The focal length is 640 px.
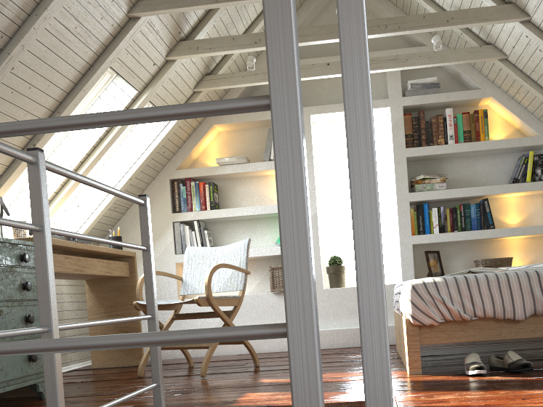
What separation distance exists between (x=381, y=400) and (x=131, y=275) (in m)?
4.01

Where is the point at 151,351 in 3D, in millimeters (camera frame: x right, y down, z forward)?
(-443, 542, 2327)

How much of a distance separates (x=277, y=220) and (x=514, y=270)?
238 centimetres

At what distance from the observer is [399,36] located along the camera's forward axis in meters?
5.19

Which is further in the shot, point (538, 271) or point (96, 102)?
point (96, 102)

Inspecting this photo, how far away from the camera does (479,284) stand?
286cm

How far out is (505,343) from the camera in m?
4.06

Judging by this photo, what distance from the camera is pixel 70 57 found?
3296 millimetres

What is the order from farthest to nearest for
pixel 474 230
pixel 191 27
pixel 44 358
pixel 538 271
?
pixel 474 230 → pixel 191 27 → pixel 538 271 → pixel 44 358

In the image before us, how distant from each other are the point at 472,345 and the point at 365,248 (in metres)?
3.66

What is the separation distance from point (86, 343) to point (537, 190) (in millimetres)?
4529

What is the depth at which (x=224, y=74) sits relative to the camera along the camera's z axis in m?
4.59

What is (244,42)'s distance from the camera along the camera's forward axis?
395 cm

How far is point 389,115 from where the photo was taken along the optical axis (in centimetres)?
500

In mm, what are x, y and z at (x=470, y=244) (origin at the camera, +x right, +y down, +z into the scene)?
(1541, 312, 4891)

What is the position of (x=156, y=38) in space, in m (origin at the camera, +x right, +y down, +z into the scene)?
(-0.63, -0.90, 3.80)

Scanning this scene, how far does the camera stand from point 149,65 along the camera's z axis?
393 centimetres

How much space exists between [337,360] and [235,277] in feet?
2.63

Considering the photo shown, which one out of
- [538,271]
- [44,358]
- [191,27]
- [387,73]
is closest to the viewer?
[44,358]

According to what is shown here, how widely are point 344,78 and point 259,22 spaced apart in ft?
13.2

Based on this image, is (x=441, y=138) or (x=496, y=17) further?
(x=441, y=138)

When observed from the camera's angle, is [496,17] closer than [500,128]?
Yes

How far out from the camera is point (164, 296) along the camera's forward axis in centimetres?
499
